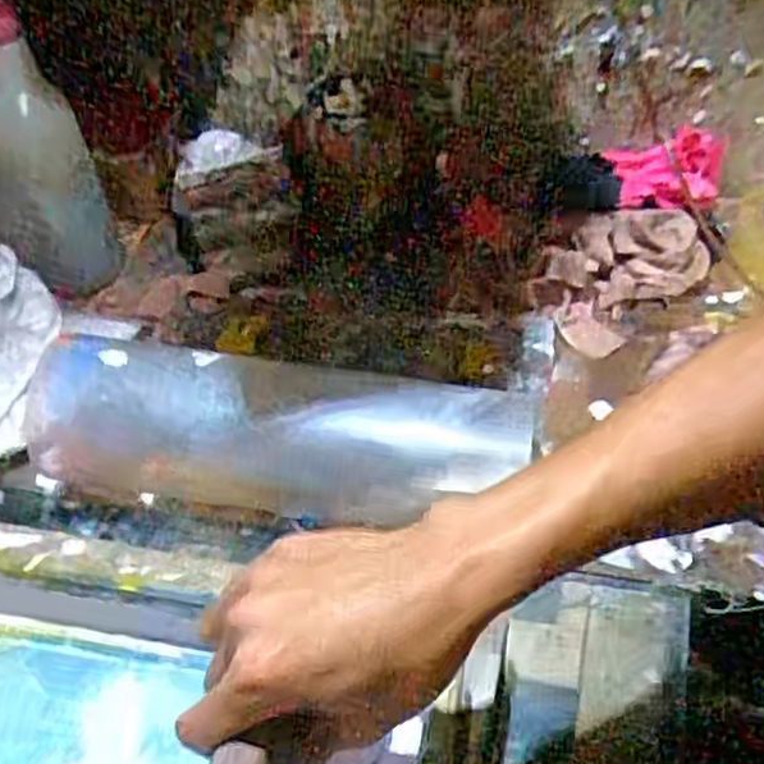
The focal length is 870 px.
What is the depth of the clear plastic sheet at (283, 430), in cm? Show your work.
Endpoints: (29, 395), (530, 459)
Real size ~ 32.2 cm
Size in pixels = sqrt((530 - 29)**2 + (459 - 395)**2) = 505 px
Distance from the camera = focal length * real size / size in pixels = 870 * 32.2 / 505 = 55.5 cm
